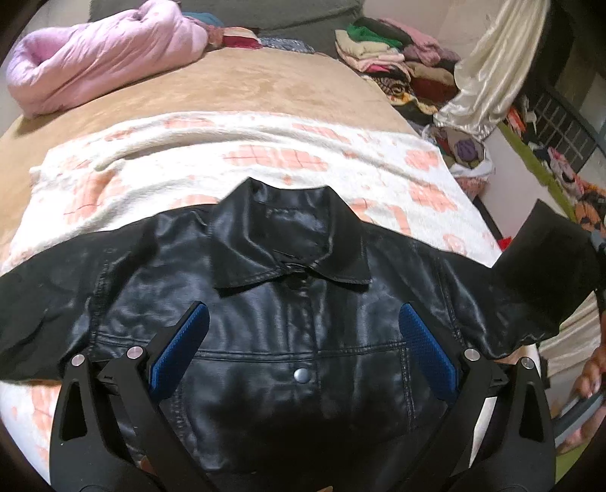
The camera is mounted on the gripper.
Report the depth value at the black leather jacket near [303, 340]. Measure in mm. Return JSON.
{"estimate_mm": 222}

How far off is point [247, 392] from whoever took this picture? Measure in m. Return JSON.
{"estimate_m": 0.179}

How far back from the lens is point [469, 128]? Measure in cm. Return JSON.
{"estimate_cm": 122.1}

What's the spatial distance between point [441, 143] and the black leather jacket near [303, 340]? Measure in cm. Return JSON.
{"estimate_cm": 151.9}

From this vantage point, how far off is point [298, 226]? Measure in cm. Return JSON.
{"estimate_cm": 29.9}

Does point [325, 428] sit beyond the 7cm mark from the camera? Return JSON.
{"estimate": true}

